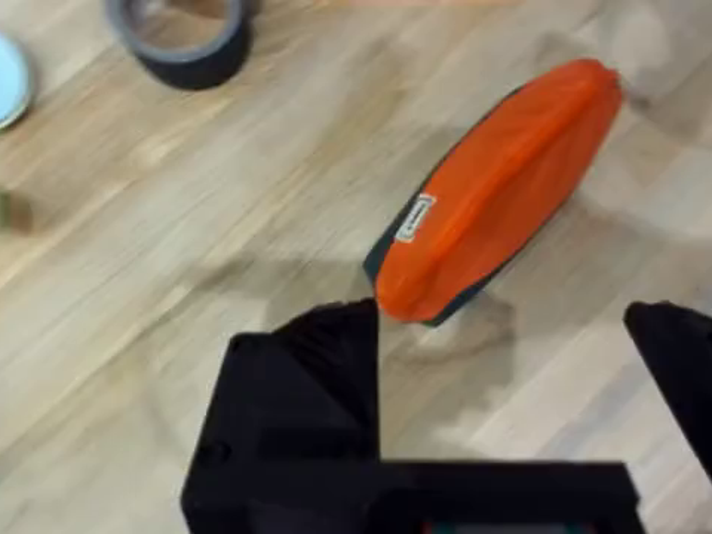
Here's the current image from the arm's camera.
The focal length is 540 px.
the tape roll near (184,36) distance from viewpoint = 42.9 cm.
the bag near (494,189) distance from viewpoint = 33.6 cm.
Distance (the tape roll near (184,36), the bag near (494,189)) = 27.2 cm.
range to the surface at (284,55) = 43.2 cm.
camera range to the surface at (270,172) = 42.5 cm.
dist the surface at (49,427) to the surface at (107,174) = 19.1 cm.
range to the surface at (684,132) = 44.6 cm.
